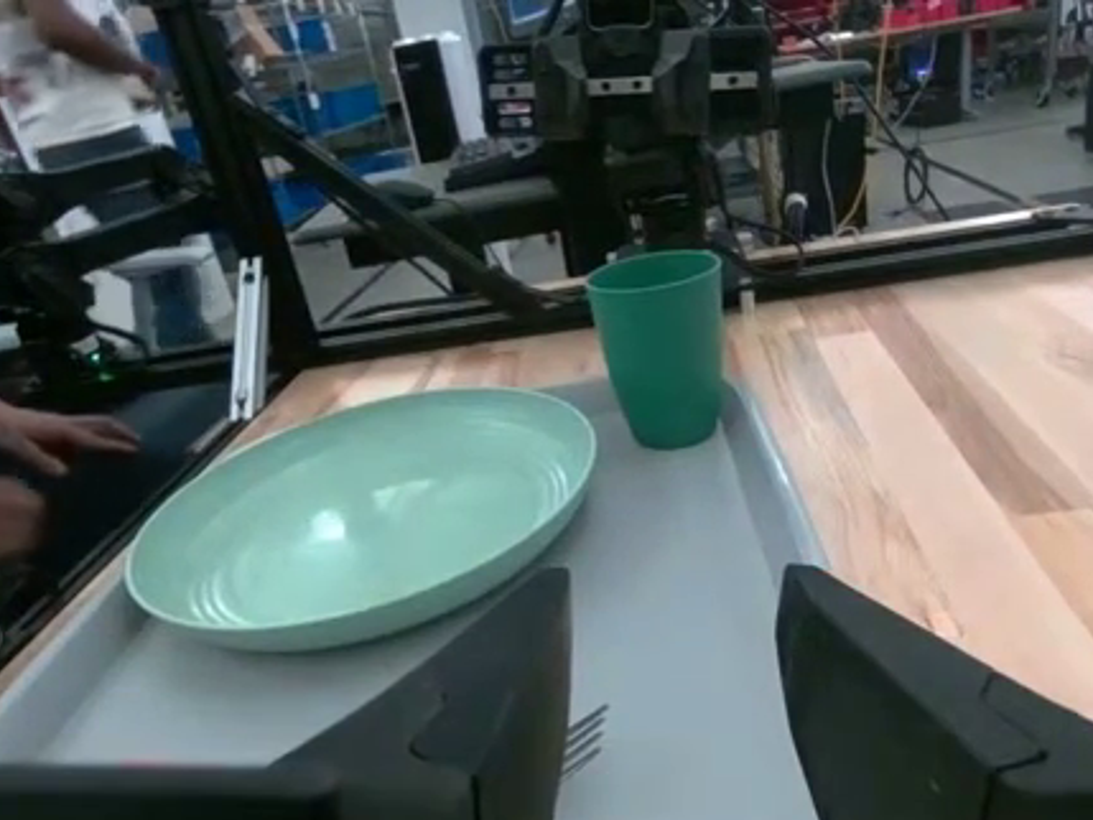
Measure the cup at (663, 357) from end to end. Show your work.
Real size ~ 12.6 cm
Edge pixels: (650, 253), (675, 447)
Size in the image = sqrt((675 - 650)**2 + (447 - 253)**2) = 196 px
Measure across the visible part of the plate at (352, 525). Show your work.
Real size ~ 24.1 cm
Edge pixels: (137, 599), (594, 447)
Size in the image = sqrt((594 - 137)**2 + (599 - 447)**2) = 482 px
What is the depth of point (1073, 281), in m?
0.649
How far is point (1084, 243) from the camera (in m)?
0.705
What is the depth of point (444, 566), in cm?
41.5
